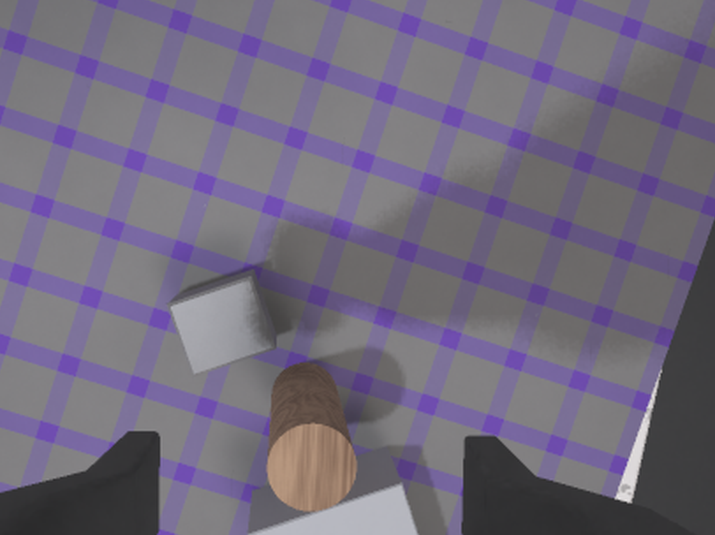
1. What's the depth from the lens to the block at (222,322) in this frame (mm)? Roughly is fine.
293 mm
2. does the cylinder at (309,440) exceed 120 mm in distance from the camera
yes
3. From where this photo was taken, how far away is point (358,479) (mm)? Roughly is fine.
307 mm
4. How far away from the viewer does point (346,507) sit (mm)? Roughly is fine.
290 mm
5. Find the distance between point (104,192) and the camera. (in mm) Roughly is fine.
313 mm
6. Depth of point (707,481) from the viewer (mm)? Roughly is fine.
1236 mm
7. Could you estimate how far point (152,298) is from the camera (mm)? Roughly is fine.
319 mm
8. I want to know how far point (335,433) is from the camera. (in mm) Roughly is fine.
242 mm
